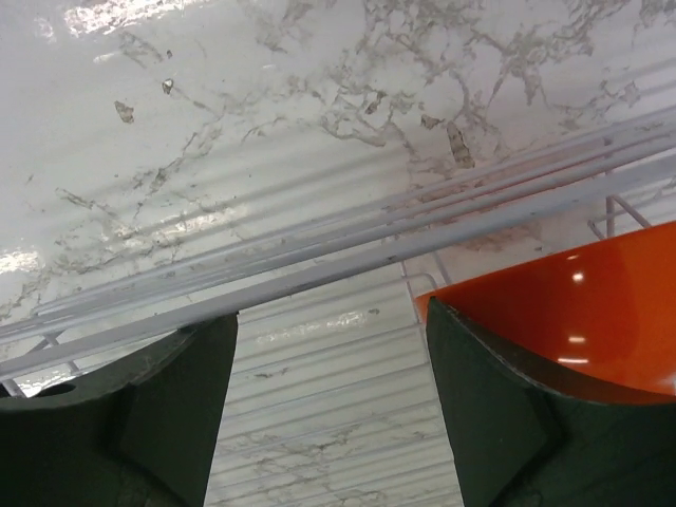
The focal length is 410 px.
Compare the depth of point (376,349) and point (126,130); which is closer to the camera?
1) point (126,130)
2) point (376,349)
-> 1
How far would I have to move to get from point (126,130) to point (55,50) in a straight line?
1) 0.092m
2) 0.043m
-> 2
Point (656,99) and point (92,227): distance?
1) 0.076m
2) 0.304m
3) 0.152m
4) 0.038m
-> 2
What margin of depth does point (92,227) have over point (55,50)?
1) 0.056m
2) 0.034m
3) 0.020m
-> 2
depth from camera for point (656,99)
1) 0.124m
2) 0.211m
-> 2
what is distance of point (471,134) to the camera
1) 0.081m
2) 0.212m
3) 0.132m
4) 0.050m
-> 2
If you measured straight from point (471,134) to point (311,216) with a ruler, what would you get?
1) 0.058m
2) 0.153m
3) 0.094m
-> 3
